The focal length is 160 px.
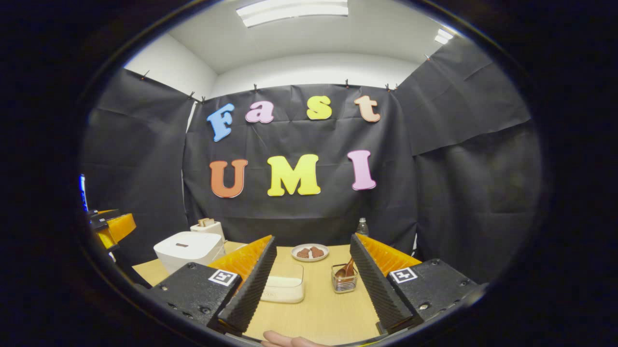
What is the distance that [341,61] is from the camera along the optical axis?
154.4cm

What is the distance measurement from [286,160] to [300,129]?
0.907 feet

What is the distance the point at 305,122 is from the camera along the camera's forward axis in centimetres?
108.4

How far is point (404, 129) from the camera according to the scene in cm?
105.1

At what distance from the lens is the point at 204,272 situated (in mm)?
59

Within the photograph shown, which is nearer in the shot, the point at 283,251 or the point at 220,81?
the point at 283,251

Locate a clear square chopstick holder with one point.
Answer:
(344, 283)

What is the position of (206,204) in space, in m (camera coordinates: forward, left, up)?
(0.957, 0.772, -0.231)

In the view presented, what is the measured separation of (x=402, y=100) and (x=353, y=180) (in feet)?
3.126

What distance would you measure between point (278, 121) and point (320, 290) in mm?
1174

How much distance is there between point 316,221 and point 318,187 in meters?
0.260

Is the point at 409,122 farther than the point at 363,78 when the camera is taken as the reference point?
No

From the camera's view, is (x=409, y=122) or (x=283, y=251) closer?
(x=283, y=251)

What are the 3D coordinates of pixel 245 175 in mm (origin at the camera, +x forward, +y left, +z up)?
(1026, 451, 9)

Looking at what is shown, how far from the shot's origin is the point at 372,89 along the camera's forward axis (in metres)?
1.130

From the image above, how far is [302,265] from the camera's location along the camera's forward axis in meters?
0.615

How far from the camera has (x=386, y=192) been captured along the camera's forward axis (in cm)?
101.5

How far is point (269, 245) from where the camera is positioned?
0.127 meters
